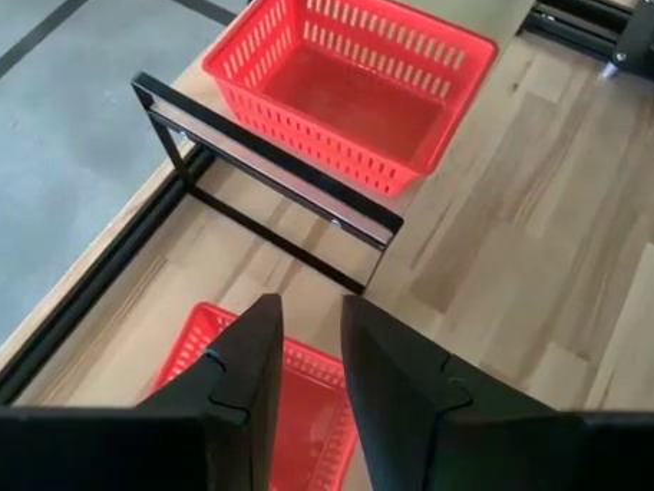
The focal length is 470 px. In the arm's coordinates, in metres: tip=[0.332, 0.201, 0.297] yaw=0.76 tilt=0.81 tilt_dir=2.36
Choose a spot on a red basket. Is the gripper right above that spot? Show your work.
Red basket: pixel (317, 431)
Going straight down, the gripper lands at: (303, 424)
Offset right in the picture ≈ 0.012 m
Offset up in the picture ≈ -0.006 m
Picture right, in the arm's axes = (cos(yaw), sin(yaw)) = (cos(0.76), sin(0.76)) = (0.725, 0.689)
Picture up, in the arm's axes = (-sin(yaw), cos(yaw)) = (-0.689, 0.725)
Move = offset right × picture right + offset up × picture up = 0.012 × (0.725, 0.689) + (-0.006) × (-0.689, 0.725) = (0.013, 0.004) m
Target = tip + move = (0.332, 0.201) + (0.013, 0.004) = (0.345, 0.205) m
Distance to move = √(0.013² + 0.004²) = 0.014 m
Lined up (within 0.02 m)? 0.014 < 0.02, so yes
